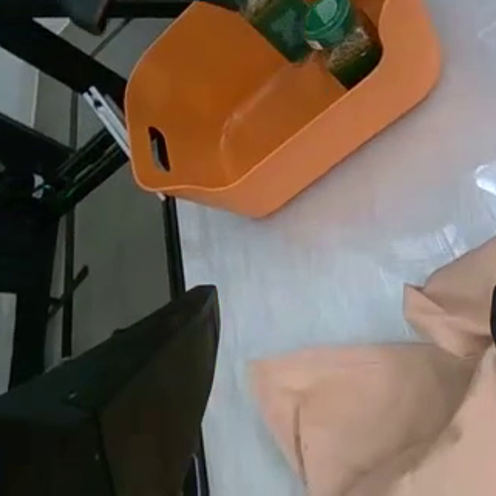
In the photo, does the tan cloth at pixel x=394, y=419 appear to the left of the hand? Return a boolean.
false

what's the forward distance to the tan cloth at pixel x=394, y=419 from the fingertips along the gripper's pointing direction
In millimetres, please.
178 millimetres

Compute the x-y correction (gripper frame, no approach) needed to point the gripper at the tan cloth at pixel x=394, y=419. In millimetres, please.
right 44 millimetres; down 191 millimetres

